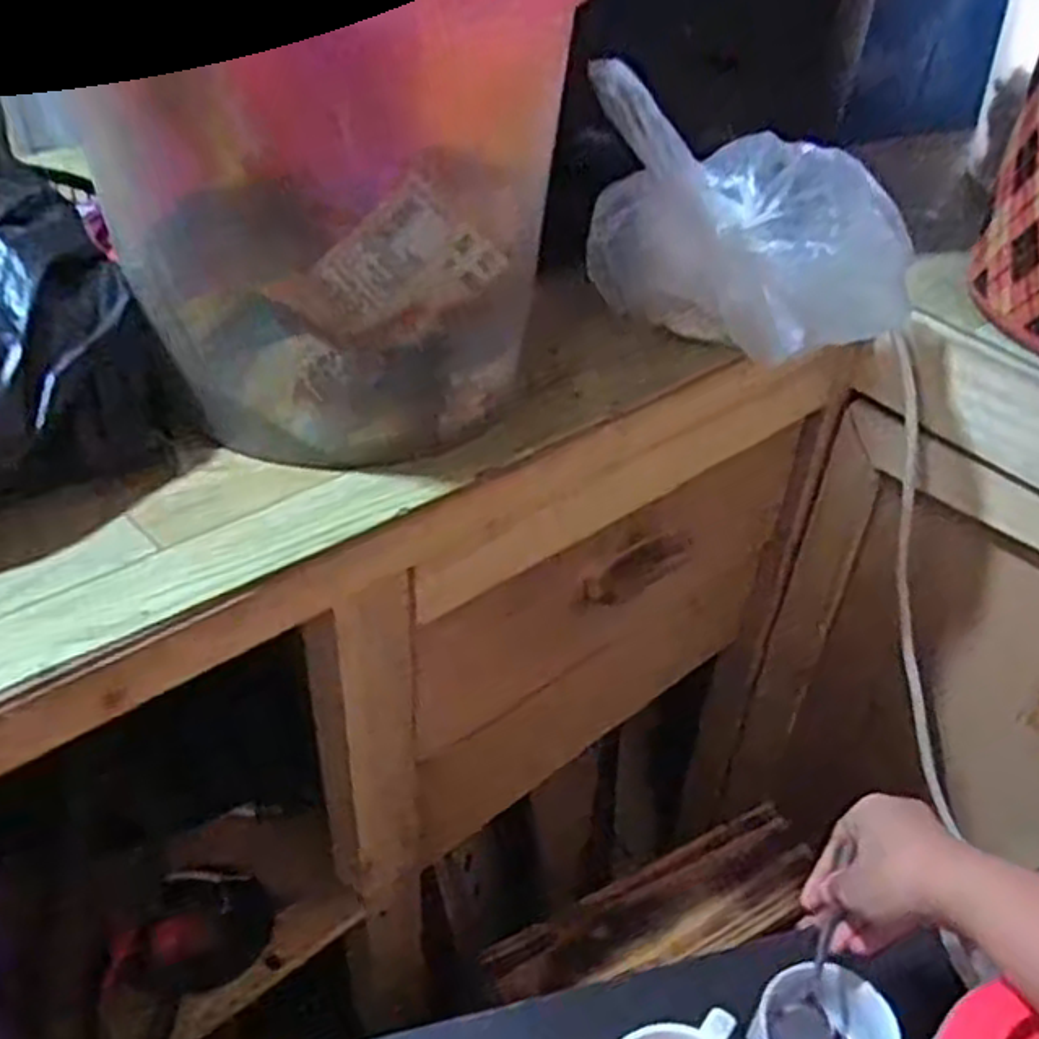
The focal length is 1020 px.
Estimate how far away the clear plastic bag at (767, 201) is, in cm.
63.8
